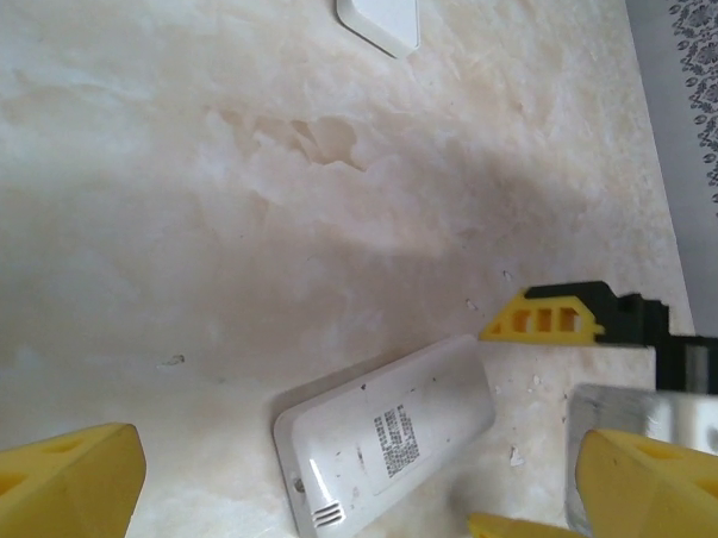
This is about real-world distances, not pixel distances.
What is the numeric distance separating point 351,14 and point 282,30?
42 millimetres

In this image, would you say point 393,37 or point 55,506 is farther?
point 393,37

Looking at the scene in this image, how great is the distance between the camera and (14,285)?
13.5 centimetres

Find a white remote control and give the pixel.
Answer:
[384, 436]

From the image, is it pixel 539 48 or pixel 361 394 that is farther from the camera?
pixel 539 48

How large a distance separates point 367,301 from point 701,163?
67.3cm

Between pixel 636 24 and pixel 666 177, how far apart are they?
0.845 feet

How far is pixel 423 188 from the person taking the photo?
0.28 metres

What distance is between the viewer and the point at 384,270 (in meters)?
0.24

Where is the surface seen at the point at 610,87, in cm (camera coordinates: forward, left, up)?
(55.8, -29.9, 21.6)

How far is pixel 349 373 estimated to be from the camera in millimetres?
212

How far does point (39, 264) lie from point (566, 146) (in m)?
0.42

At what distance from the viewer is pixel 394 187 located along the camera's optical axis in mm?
259

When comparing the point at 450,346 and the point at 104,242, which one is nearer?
the point at 104,242

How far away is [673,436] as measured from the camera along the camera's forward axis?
0.13 metres

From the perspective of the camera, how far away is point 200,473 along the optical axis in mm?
159

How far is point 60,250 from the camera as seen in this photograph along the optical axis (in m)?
0.14

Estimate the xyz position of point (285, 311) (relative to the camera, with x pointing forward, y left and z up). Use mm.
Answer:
(196, 31, -18)
